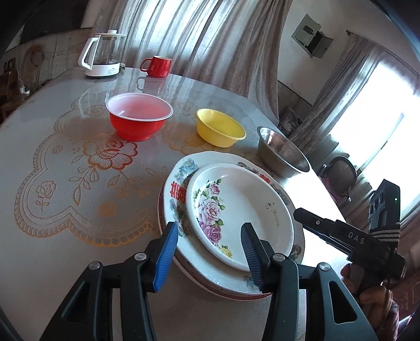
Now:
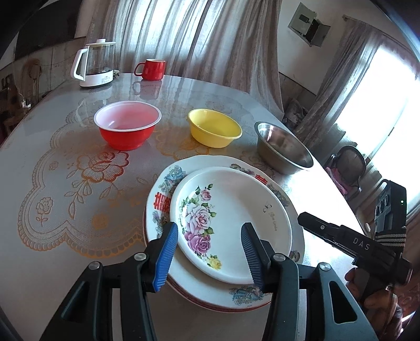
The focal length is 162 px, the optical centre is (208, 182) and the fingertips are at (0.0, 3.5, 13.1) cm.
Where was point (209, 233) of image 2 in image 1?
[219, 224]
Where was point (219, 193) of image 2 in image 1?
[227, 188]
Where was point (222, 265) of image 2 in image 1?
[233, 255]
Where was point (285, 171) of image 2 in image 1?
[284, 174]
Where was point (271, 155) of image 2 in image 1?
[271, 158]
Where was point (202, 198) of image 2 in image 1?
[211, 192]
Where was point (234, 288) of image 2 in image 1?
[247, 276]
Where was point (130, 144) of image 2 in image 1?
[140, 134]
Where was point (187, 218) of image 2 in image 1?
[199, 209]
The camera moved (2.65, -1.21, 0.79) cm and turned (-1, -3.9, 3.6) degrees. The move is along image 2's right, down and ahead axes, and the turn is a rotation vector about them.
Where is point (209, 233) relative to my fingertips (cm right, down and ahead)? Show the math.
In image 1: (219, 224)
Lens distortion: small
With the camera's turn undone = (219, 224) rotated by (1, 3.9, -3.6) degrees = (233, 220)
Shift in x = 233 − 209 = 24 px
Pixels from centre = 233 − 208 = 25 px
Depth = (focal length × move right − pixels from centre × move ahead) / shift = (162 × 2.65 − 25 × 0.79) / 24 = (429.3 − 19.75) / 24 = 409.55 / 24 = 17.1 cm
Right of the camera = (x − centre x) × depth / focal length = (209 − 208) × 17.1 / 162 = 0.1 cm
Down from the camera = (y − centre y) × depth / focal length = (233 − 182) × 17.1 / 162 = 5.4 cm
Offset = (right, down, depth) − fingertips = (0.1, 5.4, 17.1) − (0.0, 3.5, 13.1) = (0.1, 1.9, 4.0) cm
Would the fingertips close on that exact spot? no
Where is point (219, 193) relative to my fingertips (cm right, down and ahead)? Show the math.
In image 1: (227, 188)
Lens distortion: small
With the camera's turn undone = (227, 188) rotated by (1, 3.9, -3.6) degrees = (239, 184)
Shift in x = 239 − 219 = 20 px
Pixels from centre = 239 − 208 = 31 px
Depth = (focal length × move right − pixels from centre × move ahead) / shift = (162 × 2.65 − 31 × 0.79) / 20 = (429.3 − 24.49) / 20 = 404.81 / 20 = 20.2 cm
Right of the camera = (x − centre x) × depth / focal length = (219 − 208) × 20.2 / 162 = 1.4 cm
Down from the camera = (y − centre y) × depth / focal length = (193 − 182) × 20.2 / 162 = 1.4 cm
Offset = (right, down, depth) − fingertips = (1.4, 1.4, 20.2) − (0.0, 3.5, 13.1) = (1.4, -2.1, 7.1) cm
Would the fingertips close on that exact spot? no
